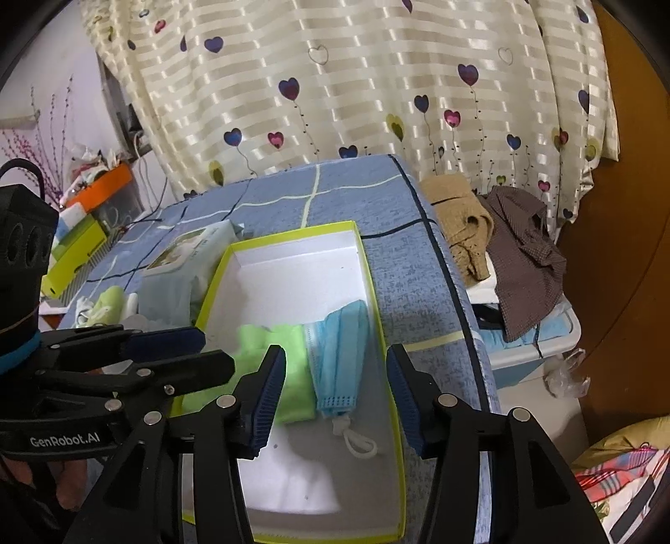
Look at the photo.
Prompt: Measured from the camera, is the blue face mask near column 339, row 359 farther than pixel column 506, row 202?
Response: Nope

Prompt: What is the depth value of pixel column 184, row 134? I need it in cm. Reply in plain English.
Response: 52 cm from the camera.

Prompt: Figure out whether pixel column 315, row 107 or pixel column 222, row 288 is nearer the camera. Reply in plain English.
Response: Pixel column 222, row 288 is nearer.

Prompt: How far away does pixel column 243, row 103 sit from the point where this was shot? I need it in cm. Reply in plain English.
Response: Approximately 49 cm.

